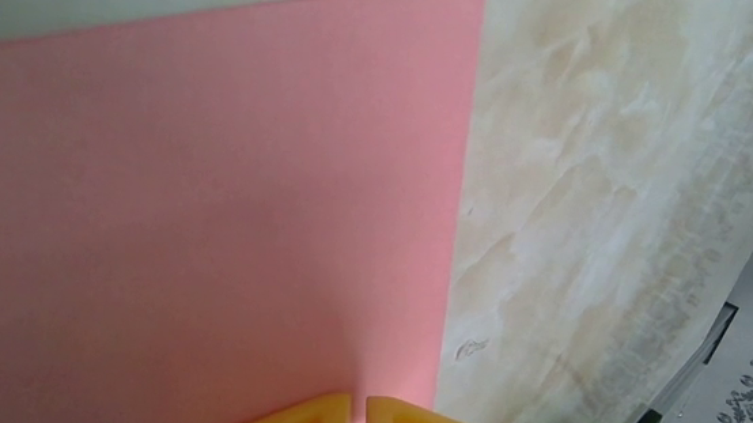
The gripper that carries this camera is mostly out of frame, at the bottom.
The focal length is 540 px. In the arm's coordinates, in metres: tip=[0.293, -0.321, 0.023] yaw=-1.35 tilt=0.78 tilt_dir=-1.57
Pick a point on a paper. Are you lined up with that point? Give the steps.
Paper: pixel (196, 210)
Where the gripper would land if it went straight down: (344, 405)
Gap right in the picture: about -0.020 m
Gap up in the picture: about 0.050 m
Picture right, in the arm's axes = (cos(yaw), sin(yaw)) = (cos(-1.35), sin(-1.35)) = (0.219, -0.976)
Picture up, in the arm's axes = (-sin(yaw), cos(yaw)) = (0.976, 0.219)
Move = gap right * picture right + gap up * picture up = -0.020 * (0.219, -0.976) + 0.050 * (0.976, 0.219) = (0.044, 0.030) m
Target = tip + move = (0.293, -0.321) + (0.044, 0.030) = (0.337, -0.291) m
Length of the move = sqrt(0.044^2 + 0.030^2) = 0.053 m
Lined up (within 0.02 m)? 0.053 >= 0.02, so no
